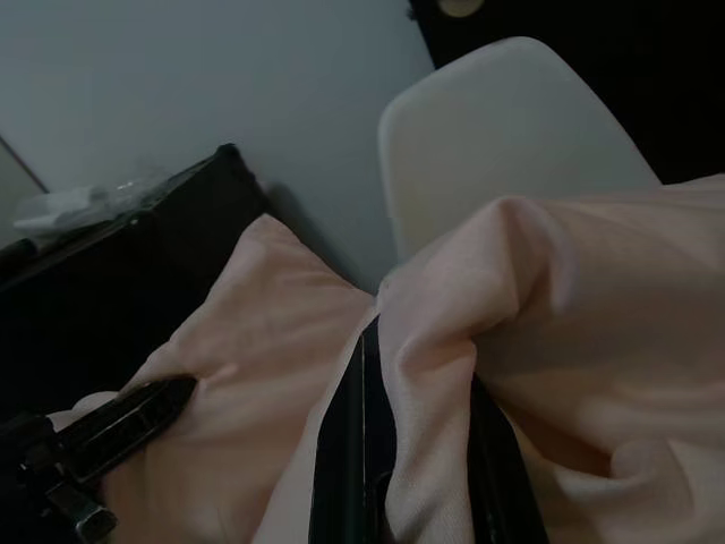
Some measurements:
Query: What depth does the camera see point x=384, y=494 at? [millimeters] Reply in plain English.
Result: About 63 millimeters.
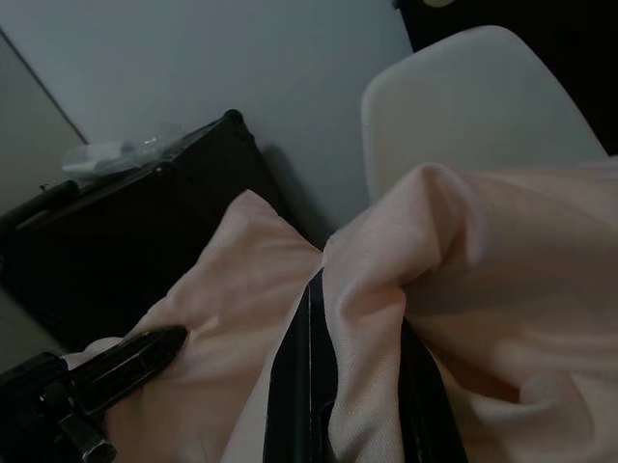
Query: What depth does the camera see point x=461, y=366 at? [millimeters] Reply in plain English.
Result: About 88 millimeters.
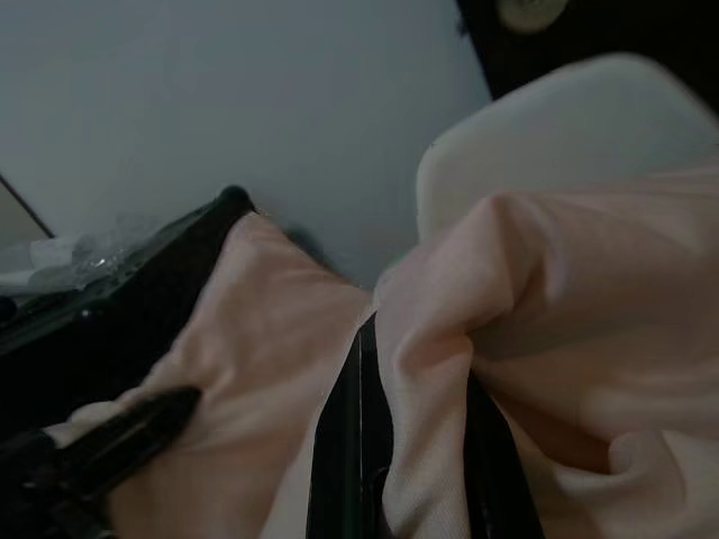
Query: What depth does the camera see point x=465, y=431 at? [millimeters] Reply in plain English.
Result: About 68 millimeters.
